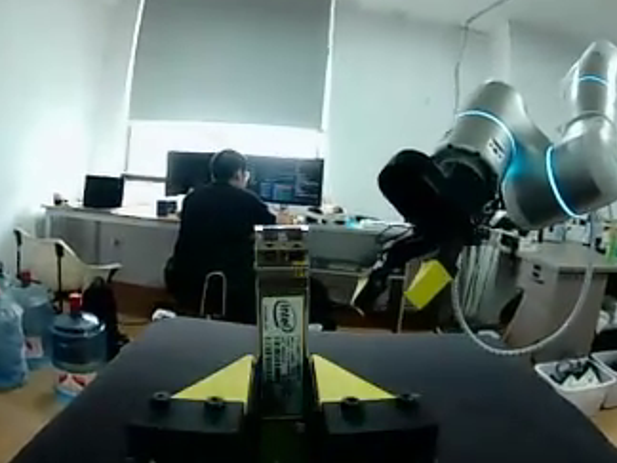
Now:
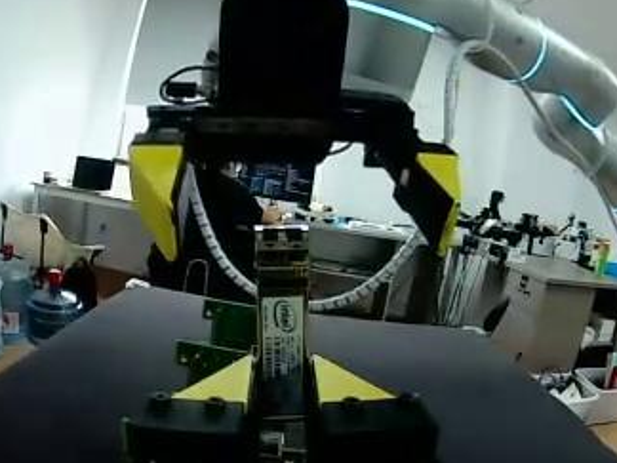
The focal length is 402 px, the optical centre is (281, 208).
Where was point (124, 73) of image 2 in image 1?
[125, 88]
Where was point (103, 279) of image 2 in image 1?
[121, 295]
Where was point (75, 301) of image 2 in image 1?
[97, 324]
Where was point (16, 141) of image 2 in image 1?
[24, 166]
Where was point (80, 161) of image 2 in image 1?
[89, 179]
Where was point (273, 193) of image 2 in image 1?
[283, 198]
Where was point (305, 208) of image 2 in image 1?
[316, 211]
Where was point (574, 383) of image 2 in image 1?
[591, 368]
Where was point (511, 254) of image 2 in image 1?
[522, 243]
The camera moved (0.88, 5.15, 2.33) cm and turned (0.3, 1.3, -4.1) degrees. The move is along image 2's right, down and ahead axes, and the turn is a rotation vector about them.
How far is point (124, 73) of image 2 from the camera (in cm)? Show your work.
In image 1: (125, 88)
Lens distortion: too large to triangulate
Depth by eye ~ 304.1 cm
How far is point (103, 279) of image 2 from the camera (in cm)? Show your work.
In image 1: (121, 295)
Lens distortion: too large to triangulate
Depth by eye ~ 294.0 cm
